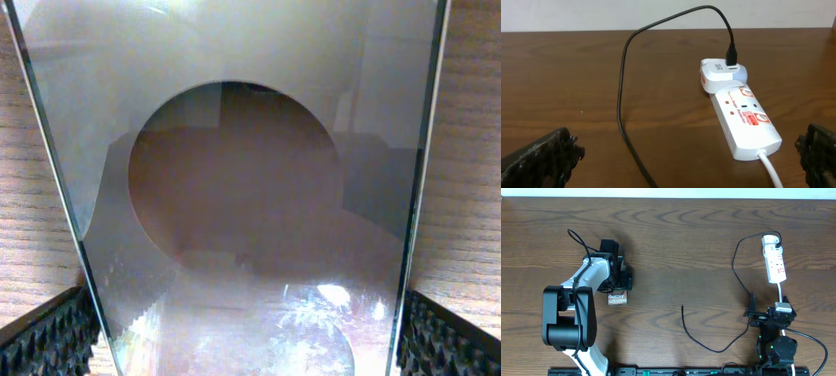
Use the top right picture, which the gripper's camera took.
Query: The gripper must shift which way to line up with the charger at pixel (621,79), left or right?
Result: left
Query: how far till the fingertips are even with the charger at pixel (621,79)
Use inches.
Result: 11.2
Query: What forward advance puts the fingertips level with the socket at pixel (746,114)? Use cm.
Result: 18.9
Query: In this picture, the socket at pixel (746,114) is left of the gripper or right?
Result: right
